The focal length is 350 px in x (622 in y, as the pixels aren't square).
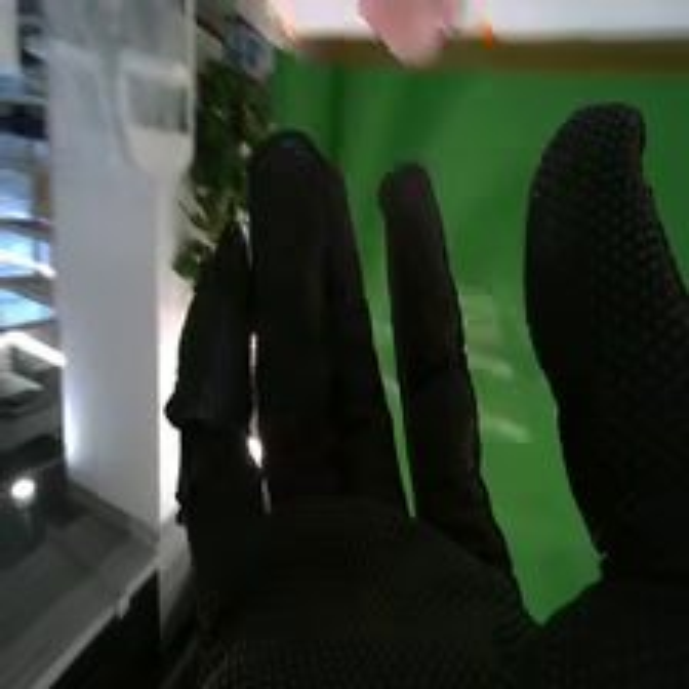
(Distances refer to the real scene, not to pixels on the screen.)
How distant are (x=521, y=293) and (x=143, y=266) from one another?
9.226 ft

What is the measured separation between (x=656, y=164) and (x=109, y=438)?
3.726 meters

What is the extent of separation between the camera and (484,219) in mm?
1092

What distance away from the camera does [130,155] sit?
8.340 feet

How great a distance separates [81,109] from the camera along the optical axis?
2.762m

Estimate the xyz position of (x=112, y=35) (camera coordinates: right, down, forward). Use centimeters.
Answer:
(-166.4, -121.9, 243.1)

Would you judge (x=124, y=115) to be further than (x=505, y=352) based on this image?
Yes

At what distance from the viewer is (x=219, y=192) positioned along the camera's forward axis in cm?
283.3

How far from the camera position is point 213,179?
2.824 metres

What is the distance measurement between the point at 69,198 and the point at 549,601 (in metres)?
3.686

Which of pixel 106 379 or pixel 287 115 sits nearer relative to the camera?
pixel 287 115

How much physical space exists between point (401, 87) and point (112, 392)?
299.6cm

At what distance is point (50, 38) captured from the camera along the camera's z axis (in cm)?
255.3

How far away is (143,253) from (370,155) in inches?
92.78

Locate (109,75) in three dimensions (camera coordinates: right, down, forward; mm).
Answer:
(-1713, -1077, 2470)

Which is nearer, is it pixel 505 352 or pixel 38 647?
pixel 505 352

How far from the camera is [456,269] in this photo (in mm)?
1130

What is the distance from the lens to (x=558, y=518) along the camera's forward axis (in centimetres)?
111.4

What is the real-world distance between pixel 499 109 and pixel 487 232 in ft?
0.683

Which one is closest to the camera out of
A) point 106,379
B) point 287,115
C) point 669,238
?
point 669,238

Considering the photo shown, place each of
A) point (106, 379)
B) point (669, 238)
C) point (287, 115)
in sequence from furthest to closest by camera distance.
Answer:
point (106, 379) > point (287, 115) > point (669, 238)

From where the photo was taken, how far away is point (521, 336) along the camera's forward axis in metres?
1.097

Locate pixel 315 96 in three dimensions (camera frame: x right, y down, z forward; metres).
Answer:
(-0.118, -0.499, 1.254)
